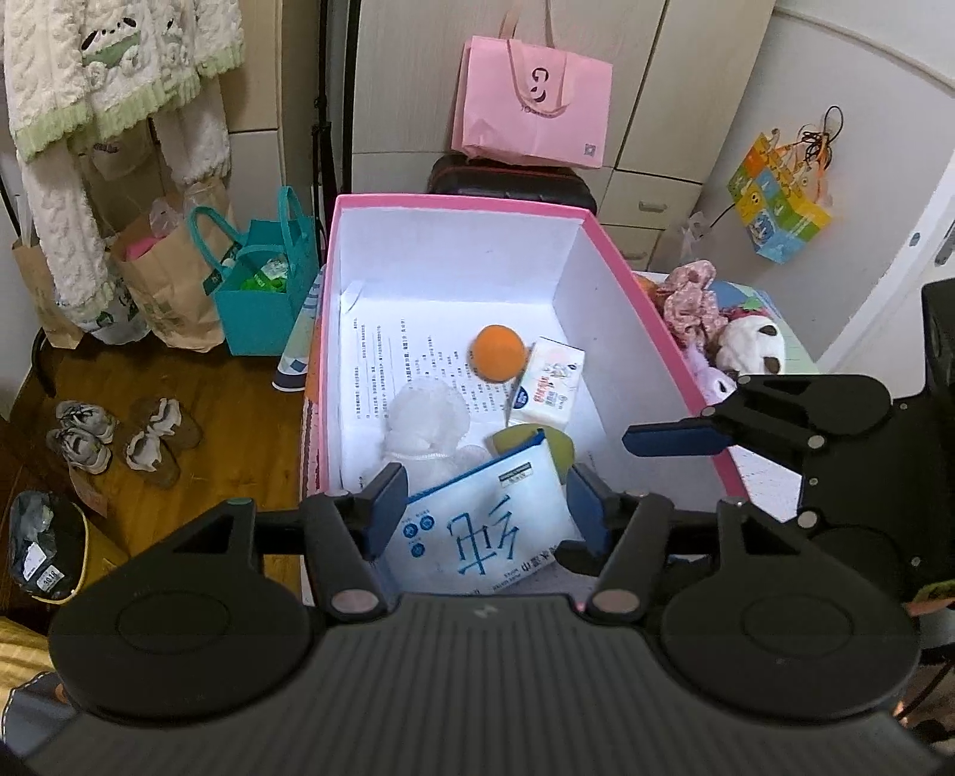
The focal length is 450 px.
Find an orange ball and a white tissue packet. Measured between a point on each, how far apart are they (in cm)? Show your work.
Orange ball: pixel (498, 353), depth ≈ 33.2 cm
White tissue packet: pixel (550, 382), depth ≈ 33.2 cm
Gap across the image ≈ 4.4 cm
Depth gap = 33.2 − 33.2 = 0.0 cm
Distance = √(gap across the image² + depth gap²) = √(4.4² + 0.0²) = 4.4 cm
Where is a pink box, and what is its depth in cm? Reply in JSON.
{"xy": [650, 311], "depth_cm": 27.8}
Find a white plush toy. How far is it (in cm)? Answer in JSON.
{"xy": [755, 346], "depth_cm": 35.5}
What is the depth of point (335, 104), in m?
0.95
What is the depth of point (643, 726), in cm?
3.5
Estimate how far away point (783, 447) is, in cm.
15.0
